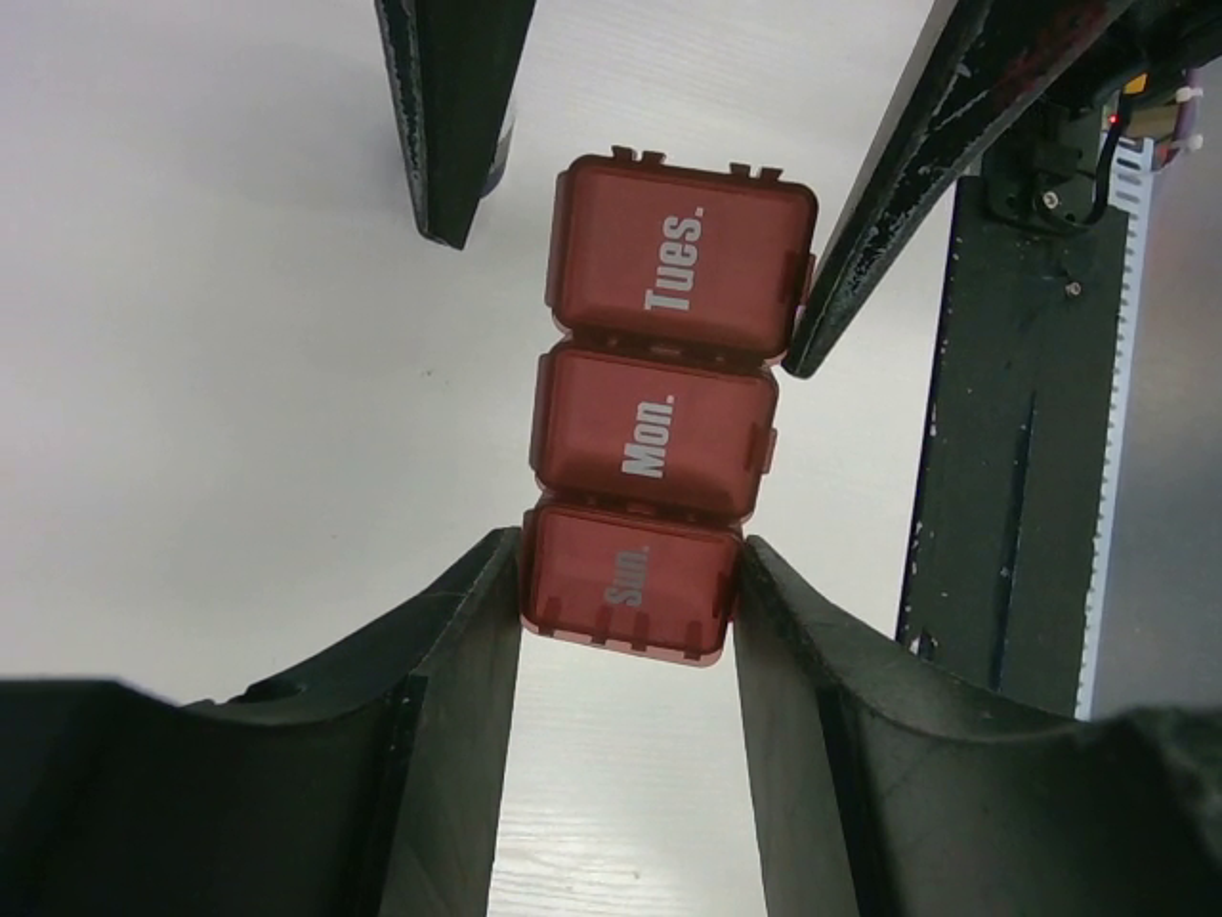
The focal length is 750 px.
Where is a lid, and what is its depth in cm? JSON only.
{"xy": [625, 583], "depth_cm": 13.4}
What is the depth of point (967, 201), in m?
0.428
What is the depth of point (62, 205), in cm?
32.4
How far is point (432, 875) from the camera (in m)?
0.084
